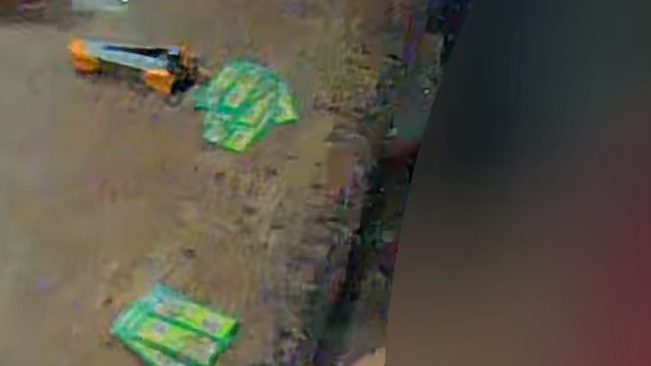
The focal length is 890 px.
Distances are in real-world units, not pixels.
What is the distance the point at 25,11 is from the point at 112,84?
13.3 cm

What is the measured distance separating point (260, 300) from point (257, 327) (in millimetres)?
21

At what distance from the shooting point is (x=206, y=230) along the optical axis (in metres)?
0.572

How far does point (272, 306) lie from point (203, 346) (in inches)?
1.97

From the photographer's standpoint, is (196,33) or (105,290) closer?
(105,290)

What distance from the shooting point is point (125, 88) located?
67.0cm

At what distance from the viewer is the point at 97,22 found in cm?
78.4

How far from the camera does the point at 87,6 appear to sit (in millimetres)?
765

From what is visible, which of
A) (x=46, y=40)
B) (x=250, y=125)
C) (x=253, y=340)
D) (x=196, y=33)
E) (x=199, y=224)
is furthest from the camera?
(x=196, y=33)

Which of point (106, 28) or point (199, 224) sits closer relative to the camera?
point (199, 224)

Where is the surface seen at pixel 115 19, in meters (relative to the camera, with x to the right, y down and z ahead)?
(-0.185, -0.143, 0.779)

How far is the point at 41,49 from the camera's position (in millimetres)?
716

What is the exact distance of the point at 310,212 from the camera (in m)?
0.585

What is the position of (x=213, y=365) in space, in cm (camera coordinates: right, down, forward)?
(-6.2, 10.0, 49.3)

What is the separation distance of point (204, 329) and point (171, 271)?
6.0 cm

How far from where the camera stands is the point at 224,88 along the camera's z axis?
67.3 centimetres

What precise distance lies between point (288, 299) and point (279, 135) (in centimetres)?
14.7

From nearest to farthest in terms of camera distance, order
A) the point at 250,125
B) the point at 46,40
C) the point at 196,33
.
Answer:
the point at 250,125 < the point at 46,40 < the point at 196,33

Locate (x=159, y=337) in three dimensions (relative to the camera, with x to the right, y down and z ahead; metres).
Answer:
(-0.094, 0.087, 0.504)

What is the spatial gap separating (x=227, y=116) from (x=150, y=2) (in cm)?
18.4

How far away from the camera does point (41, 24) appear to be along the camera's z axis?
0.747m

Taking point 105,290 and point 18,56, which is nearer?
point 105,290

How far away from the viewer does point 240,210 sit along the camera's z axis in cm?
58.8
